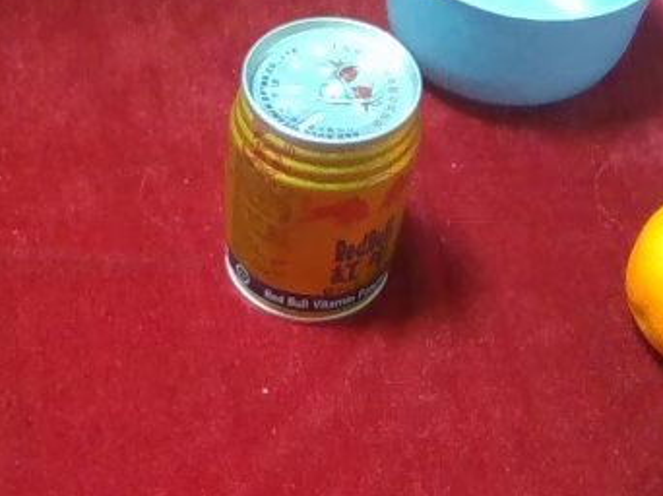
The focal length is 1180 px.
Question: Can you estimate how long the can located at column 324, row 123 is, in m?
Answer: 0.106 meters

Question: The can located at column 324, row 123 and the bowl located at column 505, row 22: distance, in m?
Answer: 0.127 meters

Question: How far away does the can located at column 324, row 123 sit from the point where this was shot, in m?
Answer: 0.383 meters

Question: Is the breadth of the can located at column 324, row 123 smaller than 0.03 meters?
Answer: no

